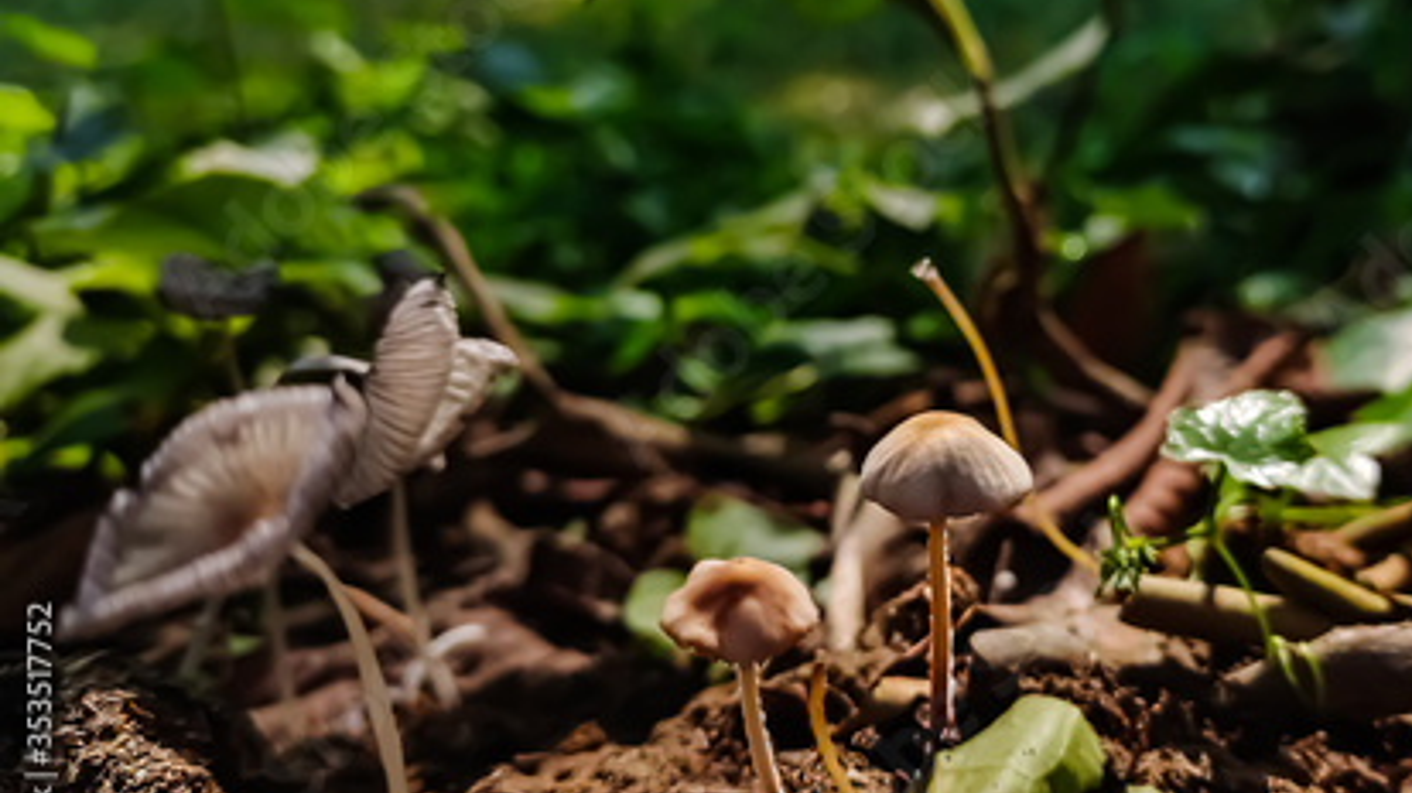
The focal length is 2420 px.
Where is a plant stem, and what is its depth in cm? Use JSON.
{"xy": [1000, 405], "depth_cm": 29.6}
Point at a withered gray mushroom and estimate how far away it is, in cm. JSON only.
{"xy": [938, 493], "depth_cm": 25.7}
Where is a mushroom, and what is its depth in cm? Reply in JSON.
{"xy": [418, 428], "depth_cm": 25.7}
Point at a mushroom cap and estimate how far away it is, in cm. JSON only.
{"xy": [217, 504], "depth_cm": 24.2}
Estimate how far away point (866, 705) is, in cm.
29.4
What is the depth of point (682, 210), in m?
0.473
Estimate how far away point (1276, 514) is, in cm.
30.7
